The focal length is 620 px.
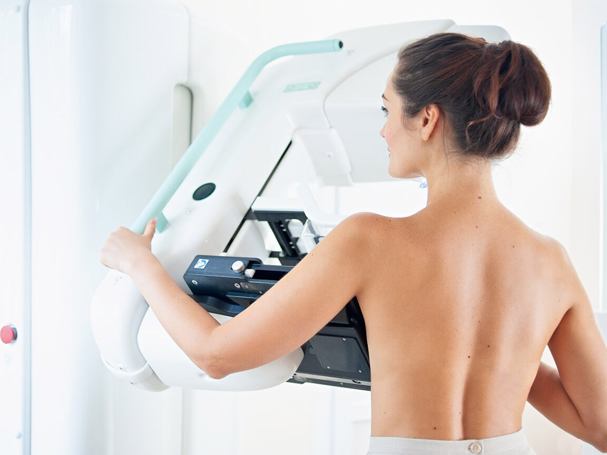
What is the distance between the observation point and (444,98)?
883 millimetres

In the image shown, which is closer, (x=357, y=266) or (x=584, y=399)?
(x=357, y=266)

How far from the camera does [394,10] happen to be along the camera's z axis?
280 cm

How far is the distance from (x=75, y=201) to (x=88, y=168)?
0.25 feet

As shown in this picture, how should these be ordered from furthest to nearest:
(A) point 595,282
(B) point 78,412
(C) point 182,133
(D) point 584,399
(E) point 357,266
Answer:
1. (A) point 595,282
2. (C) point 182,133
3. (B) point 78,412
4. (D) point 584,399
5. (E) point 357,266

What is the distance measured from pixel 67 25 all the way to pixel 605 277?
1992 millimetres

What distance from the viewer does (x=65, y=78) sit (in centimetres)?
133

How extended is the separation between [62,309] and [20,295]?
11cm

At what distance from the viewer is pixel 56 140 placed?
1343 millimetres

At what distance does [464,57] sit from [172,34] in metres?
0.87

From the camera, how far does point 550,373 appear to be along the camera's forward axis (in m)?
1.07

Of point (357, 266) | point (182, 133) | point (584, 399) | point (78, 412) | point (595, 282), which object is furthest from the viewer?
point (595, 282)

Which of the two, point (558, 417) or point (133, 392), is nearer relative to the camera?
point (558, 417)

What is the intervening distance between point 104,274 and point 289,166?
473 mm

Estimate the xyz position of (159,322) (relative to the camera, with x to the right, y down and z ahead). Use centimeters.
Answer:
(-24, 16, 106)

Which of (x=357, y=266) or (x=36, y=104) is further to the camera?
(x=36, y=104)

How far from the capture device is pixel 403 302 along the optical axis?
848mm

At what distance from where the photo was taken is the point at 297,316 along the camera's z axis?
85 centimetres

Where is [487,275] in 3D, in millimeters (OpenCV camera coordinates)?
(255, 66, 863)

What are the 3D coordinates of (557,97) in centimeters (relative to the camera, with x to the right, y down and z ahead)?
(116, -59, 284)

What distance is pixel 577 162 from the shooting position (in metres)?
2.79

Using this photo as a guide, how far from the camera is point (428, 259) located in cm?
85

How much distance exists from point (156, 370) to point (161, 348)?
66 millimetres
